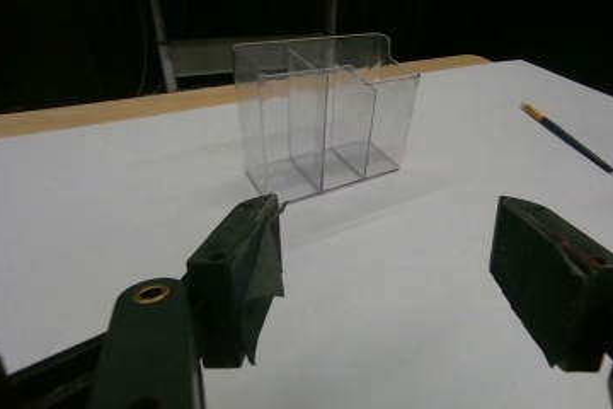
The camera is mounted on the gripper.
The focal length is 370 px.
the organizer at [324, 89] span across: 132 millimeters
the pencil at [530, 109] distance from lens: 462 millimeters
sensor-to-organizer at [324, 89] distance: 239 millimeters
